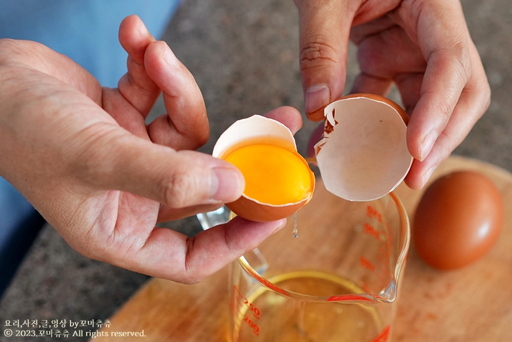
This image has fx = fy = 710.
I need to know which of the egg yolk located at (272, 174) and the whole brown egg is farther from the camera.
The whole brown egg

Estimate the physical length of the egg yolk located at (272, 174) from the picture.
Around 1.4 inches

dist the egg yolk located at (272, 174) to the whole brown egg located at (457, 219)?
Around 3.9 inches

gripper aperture needed for the cracked eggshell located at (363, 147)?
Around 1.6 inches

how wide would u say the whole brown egg is
Around 1.9 inches

